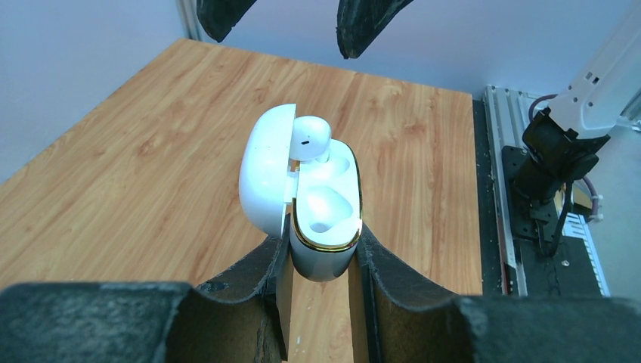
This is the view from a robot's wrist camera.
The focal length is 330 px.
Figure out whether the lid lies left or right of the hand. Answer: left
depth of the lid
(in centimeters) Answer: 9.2
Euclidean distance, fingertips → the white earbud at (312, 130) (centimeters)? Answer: 5.4
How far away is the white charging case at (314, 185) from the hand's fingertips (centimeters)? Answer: 4.5
